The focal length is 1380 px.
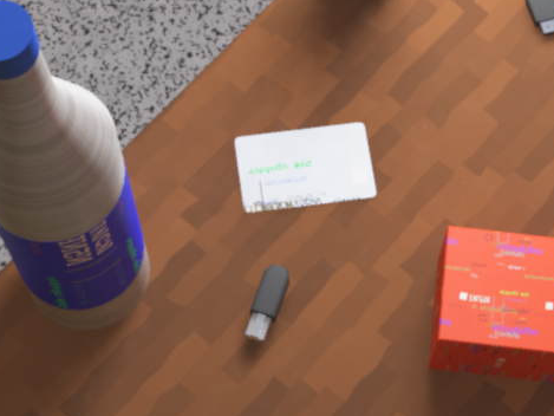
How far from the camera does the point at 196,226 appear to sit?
88.6 cm

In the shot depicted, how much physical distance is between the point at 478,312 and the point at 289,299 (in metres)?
0.13

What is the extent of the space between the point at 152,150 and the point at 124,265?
13.0cm

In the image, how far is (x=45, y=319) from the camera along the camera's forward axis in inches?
33.94

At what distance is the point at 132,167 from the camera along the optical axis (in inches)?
35.51

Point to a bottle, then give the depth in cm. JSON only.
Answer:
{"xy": [52, 177], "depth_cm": 67.3}

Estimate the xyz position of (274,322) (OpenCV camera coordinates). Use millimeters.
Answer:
(-1, 71, 857)

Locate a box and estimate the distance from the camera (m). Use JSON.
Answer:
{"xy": [519, 306], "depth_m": 0.800}

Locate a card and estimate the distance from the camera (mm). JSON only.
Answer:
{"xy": [305, 167], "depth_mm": 901}

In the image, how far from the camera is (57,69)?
1.99 metres

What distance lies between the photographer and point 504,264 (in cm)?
81.1

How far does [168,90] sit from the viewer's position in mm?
1977

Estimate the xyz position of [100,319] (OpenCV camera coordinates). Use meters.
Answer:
(-0.107, 0.068, 0.845)

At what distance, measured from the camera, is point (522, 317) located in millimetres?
798

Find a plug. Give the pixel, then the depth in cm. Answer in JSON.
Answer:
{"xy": [267, 301], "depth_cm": 85.1}

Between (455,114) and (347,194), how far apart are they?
94 millimetres

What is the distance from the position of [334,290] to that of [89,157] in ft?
0.79

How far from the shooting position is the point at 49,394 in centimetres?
84.4
